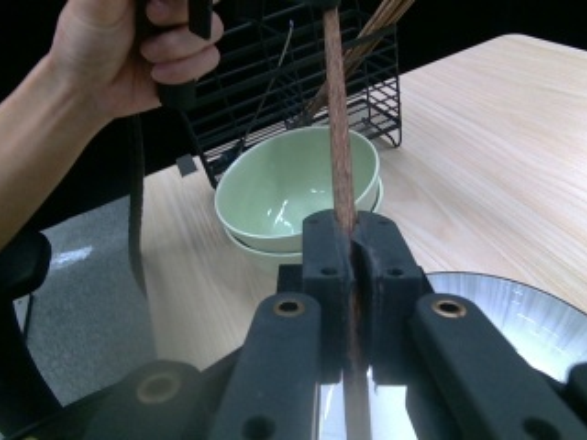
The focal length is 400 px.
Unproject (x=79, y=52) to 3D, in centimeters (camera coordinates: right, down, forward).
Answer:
(-12.3, -9.7, 23.4)

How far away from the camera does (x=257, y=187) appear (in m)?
0.335

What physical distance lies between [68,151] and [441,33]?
4.249ft

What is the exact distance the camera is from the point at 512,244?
0.300 m

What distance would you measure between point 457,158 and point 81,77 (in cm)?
33.1

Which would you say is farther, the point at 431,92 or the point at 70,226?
the point at 70,226

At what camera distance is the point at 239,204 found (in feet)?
1.043

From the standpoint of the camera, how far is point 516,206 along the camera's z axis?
32.8 centimetres

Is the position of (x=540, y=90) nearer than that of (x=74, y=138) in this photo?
No

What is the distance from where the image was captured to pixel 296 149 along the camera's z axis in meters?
0.334

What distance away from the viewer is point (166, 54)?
234 millimetres

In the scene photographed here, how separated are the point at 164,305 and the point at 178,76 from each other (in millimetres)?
190

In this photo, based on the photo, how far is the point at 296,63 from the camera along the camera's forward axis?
0.329m

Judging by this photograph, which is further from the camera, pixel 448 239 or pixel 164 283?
pixel 164 283

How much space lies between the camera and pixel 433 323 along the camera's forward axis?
0.214 ft

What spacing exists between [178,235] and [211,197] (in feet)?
0.200

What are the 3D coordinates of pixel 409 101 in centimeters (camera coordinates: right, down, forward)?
(14.9, -15.1, 50.0)

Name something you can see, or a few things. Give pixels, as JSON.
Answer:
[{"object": "chopstick", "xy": [336, 118]}]
